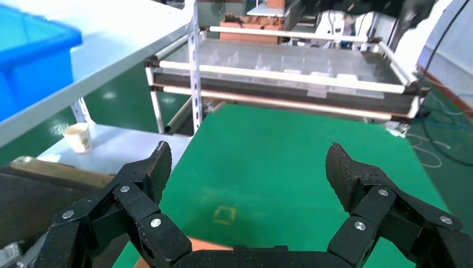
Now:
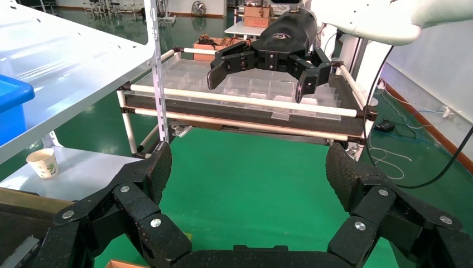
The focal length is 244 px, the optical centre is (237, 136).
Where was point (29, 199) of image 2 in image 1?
[67, 171]
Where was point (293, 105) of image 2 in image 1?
[330, 80]
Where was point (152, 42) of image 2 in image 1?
[190, 6]
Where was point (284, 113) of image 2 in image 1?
[321, 90]
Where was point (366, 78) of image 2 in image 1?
[406, 56]
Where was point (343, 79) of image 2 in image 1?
[381, 57]
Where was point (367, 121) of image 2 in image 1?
[415, 98]
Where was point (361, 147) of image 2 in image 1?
[406, 127]
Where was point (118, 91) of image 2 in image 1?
[147, 68]
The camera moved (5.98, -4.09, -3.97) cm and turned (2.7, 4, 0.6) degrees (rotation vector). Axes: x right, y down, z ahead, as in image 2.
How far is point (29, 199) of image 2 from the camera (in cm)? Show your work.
Match in image 1: (67, 171)
Lens distortion: small
With the camera's turn undone = (67, 171) rotated by (-2.7, -4, -0.6) degrees = (39, 187)
Parallax in y = 187 - 199 = -12 px
Pixels from centre = 187 - 136 = 51 px
Depth = (focal length · move down - pixels from centre · move ahead) / parallax = (244 · (-4.09) - 51 · (-3.97)) / (-12) = (-997.96 - (-202.47)) / (-12) = -795.49 / (-12) = 66.3 cm
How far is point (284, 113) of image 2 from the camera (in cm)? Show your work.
Match in image 1: (321, 90)
Lens distortion: small
With the camera's turn undone = (321, 90) rotated by (-2.7, -4, -0.6) degrees = (301, 102)
Parallax in x = 301 - 284 = 17 px
Pixels from centre = 301 - 237 = 64 px
Depth = (focal length · move right - pixels from centre · move ahead) / parallax = (244 · 5.98 - 64 · (-3.97)) / 17 = (1459.12 - (-254.08)) / 17 = 1713.2 / 17 = 100.8 cm
